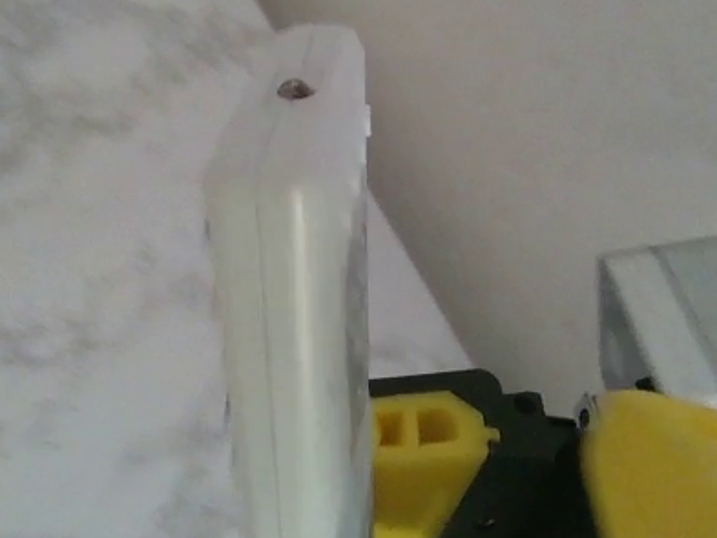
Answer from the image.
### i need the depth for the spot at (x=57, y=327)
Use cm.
About 40.0 centimetres

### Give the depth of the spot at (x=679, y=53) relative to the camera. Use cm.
About 58.2 centimetres

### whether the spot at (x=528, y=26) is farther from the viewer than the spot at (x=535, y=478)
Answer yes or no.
Yes

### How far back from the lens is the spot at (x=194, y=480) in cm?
About 43.8 centimetres

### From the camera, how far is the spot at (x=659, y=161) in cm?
About 62.3 centimetres

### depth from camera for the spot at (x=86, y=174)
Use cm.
About 44.8 centimetres

